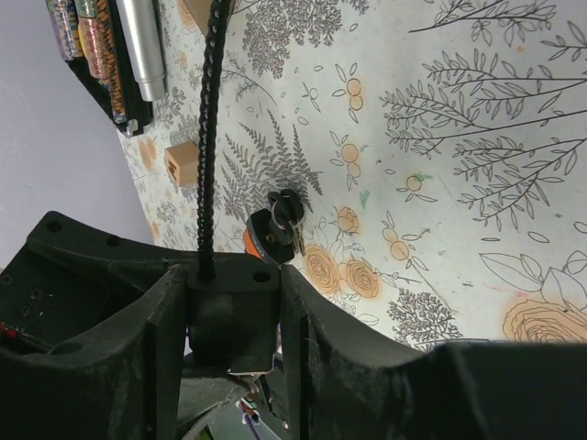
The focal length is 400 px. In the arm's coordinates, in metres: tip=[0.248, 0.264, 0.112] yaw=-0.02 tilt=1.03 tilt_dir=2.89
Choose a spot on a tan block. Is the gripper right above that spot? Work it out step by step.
Tan block: pixel (183, 163)
Where the gripper would land: (421, 189)
Offset right in the image ≈ -0.223 m
Offset up in the image ≈ -0.084 m, after correcting for the viewing angle (in raw pixels, the point is above the landing spot)
Image right, in the arm's axes = (cos(yaw), sin(yaw)) = (cos(-0.02), sin(-0.02)) = (1.000, -0.020)
Image up, in the arm's axes = (-sin(yaw), cos(yaw)) = (0.020, 1.000)
Move = offset right * image right + offset up * image up = -0.223 * (1.000, -0.020) + (-0.084) * (0.020, 1.000) = (-0.225, -0.080) m
Goal = tip + move = (0.248, 0.264) + (-0.225, -0.080) = (0.023, 0.184) m
Length of the move = sqrt((-0.225)^2 + (-0.080)^2) = 0.239 m
Lined up (within 0.02 m)? 0.239 >= 0.02, so no
